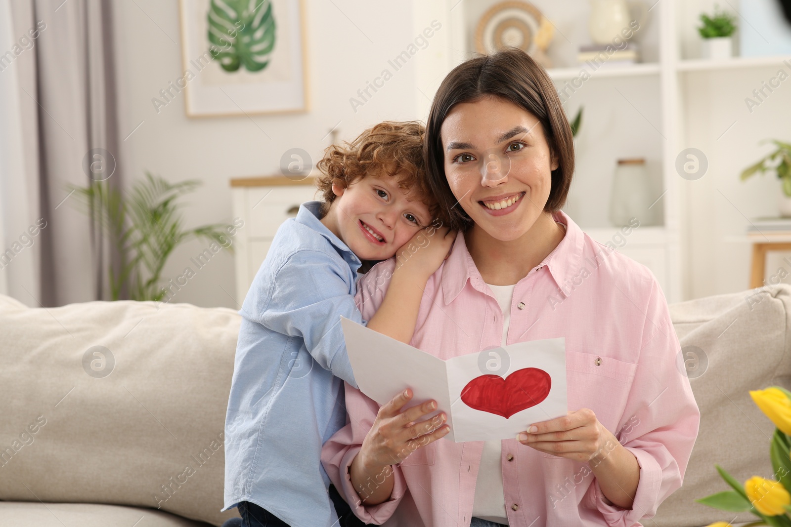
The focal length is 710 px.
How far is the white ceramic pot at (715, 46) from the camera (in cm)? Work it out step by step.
Opposite edges: (701, 47), (732, 47)
True size ≈ 15.7 cm
Apparent size = 732 - 701 = 31 px
Depth = focal length · true size / apparent size = 710 · 15.7 / 31 = 359.6 cm
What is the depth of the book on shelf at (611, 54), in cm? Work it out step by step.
Opposite edges: (577, 54), (638, 52)
True size ≈ 32.2 cm
Apparent size = √((638 - 577)² + (54 - 52)²) = 61 px
Depth = focal length · true size / apparent size = 710 · 32.2 / 61 = 374.8 cm
